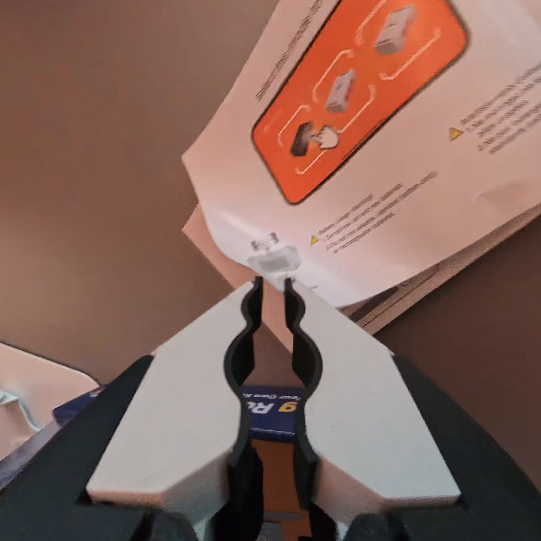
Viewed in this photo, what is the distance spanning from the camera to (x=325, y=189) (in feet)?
0.629

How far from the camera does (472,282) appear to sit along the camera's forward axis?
183 millimetres

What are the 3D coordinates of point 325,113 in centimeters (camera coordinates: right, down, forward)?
(2.6, -7.1, 18.8)

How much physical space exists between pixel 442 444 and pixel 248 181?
6.82 inches

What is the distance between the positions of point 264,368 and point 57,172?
19.8cm

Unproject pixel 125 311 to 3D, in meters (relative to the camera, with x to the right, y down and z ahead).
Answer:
(-0.105, 0.032, 0.271)

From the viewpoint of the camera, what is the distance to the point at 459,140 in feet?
0.531

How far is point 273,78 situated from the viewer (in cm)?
20.2

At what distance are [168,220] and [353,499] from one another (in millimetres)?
214

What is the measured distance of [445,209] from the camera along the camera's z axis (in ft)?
0.550

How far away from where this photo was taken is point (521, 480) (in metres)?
0.060

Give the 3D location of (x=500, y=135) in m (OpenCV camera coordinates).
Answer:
(0.091, -0.052, 0.156)

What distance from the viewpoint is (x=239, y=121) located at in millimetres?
215

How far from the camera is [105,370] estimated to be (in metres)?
0.290

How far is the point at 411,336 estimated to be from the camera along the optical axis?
0.197 meters
